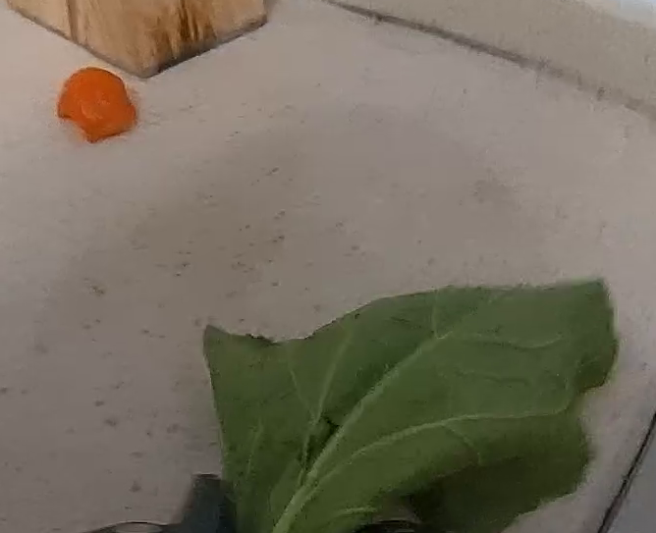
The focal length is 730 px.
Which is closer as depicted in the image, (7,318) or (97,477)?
(97,477)

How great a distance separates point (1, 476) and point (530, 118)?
0.769 feet

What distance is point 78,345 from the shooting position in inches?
8.06

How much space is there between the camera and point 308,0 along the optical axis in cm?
37.1

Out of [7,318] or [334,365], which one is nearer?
[334,365]

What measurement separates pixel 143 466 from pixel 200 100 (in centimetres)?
17.4

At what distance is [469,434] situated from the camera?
0.12 m

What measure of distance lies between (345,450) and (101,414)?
9.3 cm

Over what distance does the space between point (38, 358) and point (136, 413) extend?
0.04 metres

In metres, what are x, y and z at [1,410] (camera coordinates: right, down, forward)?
(-0.091, 0.039, 0.188)

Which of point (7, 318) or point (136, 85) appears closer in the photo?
point (7, 318)

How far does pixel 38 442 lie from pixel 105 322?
0.145 ft

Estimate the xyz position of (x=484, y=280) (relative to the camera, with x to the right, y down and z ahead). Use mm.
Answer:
(48, 4, 222)

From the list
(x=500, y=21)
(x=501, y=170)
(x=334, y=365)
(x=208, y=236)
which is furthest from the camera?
(x=500, y=21)

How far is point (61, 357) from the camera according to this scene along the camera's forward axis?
0.661ft

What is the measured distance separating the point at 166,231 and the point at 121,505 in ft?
0.33

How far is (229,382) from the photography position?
14.9 centimetres

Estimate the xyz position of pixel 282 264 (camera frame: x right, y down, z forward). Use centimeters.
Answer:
(-1.4, -0.1, 22.8)

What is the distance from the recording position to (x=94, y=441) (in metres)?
0.18

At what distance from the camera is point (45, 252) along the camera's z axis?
23.4 cm

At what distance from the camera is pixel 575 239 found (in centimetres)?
23.6

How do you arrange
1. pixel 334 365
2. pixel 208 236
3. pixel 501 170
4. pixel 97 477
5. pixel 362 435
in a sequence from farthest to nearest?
pixel 501 170 > pixel 208 236 > pixel 97 477 > pixel 334 365 > pixel 362 435

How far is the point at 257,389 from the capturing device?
145mm
